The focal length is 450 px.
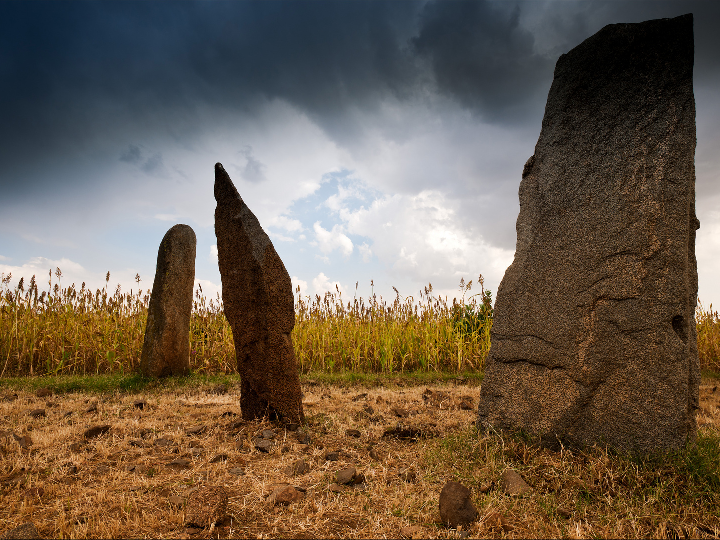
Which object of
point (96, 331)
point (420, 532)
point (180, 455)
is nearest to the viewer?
point (420, 532)

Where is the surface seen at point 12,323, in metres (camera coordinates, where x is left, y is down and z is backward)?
(5.98, 0.92, -7.74)

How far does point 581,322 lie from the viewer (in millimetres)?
2931

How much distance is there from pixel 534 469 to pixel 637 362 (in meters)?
0.91

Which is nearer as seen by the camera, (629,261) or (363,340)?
(629,261)

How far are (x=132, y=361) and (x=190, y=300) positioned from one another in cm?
203

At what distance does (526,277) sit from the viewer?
3220 millimetres

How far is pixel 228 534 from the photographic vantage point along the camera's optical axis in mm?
2223

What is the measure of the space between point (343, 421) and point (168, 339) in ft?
10.9

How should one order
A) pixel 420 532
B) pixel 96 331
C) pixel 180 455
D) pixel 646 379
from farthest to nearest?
pixel 96 331 → pixel 180 455 → pixel 646 379 → pixel 420 532

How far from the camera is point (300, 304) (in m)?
9.39

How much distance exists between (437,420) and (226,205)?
2.74 meters

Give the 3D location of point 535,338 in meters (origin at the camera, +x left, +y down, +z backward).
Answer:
(-1.20, 0.47, -3.10)

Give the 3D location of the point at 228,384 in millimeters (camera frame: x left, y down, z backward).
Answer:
(1844, 1608, -6336)

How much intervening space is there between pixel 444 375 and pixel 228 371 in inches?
142

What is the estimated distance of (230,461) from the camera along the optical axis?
10.2 feet

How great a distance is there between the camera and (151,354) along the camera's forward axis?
6223mm

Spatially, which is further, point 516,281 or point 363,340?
point 363,340

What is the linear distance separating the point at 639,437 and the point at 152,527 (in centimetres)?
281

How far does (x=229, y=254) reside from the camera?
143 inches

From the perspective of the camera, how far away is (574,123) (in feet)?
10.5

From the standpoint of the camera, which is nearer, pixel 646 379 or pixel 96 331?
pixel 646 379

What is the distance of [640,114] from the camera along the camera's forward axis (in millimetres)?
2973
